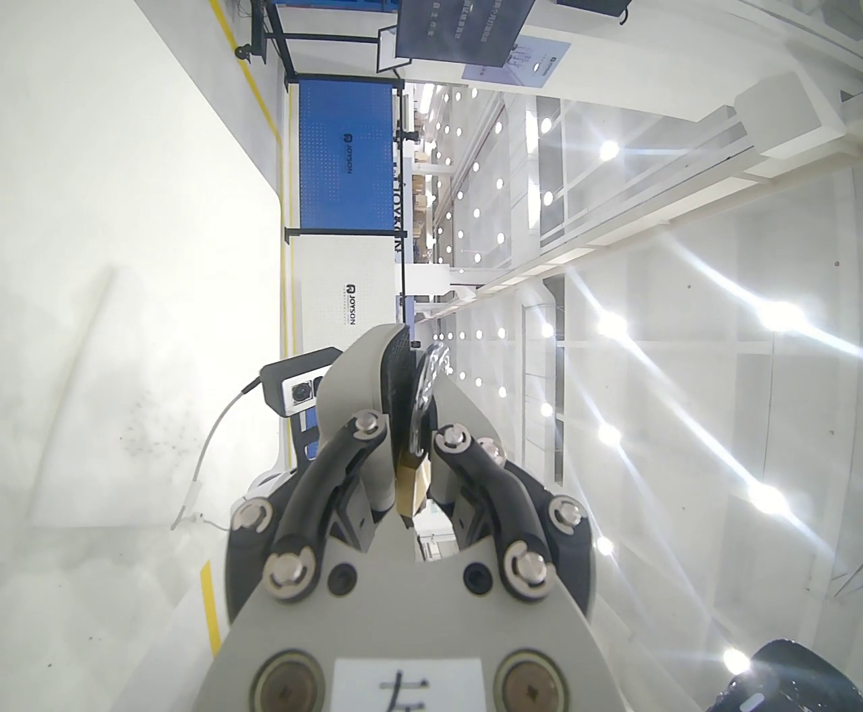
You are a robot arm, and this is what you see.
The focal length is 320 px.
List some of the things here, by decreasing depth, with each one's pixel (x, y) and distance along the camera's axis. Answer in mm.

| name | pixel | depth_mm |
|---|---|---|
| white joyson panel | [344, 288] | 3276 |
| blue pegboard panel | [346, 129] | 3141 |
| blue pegboard panel | [366, 5] | 2252 |
| dark sign board | [483, 32] | 2021 |

